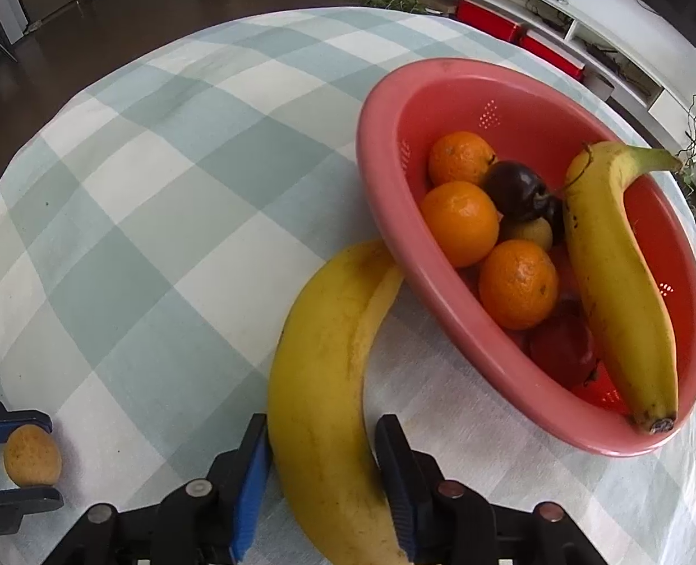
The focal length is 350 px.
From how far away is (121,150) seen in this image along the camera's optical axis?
17.3 centimetres

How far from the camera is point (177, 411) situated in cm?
11.7

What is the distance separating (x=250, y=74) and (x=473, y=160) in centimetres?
16.9

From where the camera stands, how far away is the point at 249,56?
0.223 m

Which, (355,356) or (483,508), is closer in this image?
(483,508)

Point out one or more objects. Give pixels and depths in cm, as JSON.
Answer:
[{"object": "red bowl", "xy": [378, 185], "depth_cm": 9.6}, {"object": "dark plum", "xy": [519, 191], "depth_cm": 12.6}, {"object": "loose banana", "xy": [328, 387], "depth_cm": 10.2}]

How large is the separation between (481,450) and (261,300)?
111mm

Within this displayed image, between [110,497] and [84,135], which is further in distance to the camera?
[84,135]

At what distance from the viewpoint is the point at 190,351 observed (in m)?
0.128

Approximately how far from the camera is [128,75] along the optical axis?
217 millimetres

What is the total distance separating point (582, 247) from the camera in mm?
114

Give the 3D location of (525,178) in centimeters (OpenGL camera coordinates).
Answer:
(7.3, 4.5, -12.5)

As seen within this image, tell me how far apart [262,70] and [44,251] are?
0.190 m

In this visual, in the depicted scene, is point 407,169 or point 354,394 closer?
point 354,394

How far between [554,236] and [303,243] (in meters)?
0.121

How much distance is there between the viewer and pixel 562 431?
0.072 m

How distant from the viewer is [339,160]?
0.587ft

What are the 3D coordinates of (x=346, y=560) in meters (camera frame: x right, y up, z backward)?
(0.001, -0.085, -0.081)
